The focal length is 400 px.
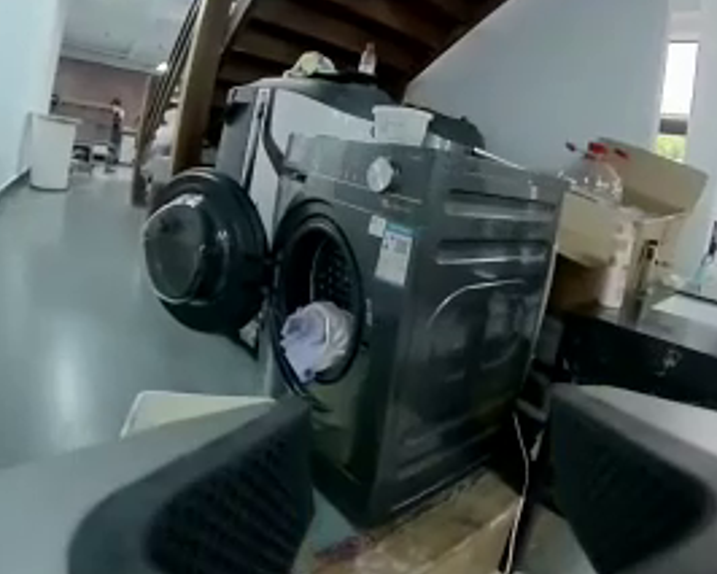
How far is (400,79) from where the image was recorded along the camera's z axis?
2.499m

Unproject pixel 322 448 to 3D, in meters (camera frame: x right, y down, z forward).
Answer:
(-0.092, 0.393, 1.006)

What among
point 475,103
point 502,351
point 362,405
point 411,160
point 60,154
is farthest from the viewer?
point 60,154

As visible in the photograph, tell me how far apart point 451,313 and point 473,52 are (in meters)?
2.012

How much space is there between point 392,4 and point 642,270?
1965 mm

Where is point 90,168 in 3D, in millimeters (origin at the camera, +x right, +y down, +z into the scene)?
(-3689, -1415, 4984)

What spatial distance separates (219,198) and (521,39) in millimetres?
1863

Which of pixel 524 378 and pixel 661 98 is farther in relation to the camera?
pixel 661 98

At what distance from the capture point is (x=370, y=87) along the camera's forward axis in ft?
4.542

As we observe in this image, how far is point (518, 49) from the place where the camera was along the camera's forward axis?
1.871m

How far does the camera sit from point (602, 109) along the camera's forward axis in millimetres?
1610

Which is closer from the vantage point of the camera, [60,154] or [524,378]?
[524,378]

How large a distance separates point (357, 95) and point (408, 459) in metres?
1.159

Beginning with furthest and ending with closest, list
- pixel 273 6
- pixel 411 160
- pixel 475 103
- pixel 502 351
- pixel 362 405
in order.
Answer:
pixel 475 103 > pixel 273 6 > pixel 502 351 > pixel 362 405 > pixel 411 160

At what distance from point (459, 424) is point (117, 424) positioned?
920mm

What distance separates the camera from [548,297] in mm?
1084

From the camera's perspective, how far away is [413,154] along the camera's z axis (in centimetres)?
67.9

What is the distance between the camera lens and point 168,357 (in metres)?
1.524

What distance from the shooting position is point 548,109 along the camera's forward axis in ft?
5.951

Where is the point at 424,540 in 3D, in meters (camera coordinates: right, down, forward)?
(0.134, 0.597, 0.912)

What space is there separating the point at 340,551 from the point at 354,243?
0.670 m

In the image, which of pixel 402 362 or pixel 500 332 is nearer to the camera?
pixel 402 362

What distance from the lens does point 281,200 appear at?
109.6cm
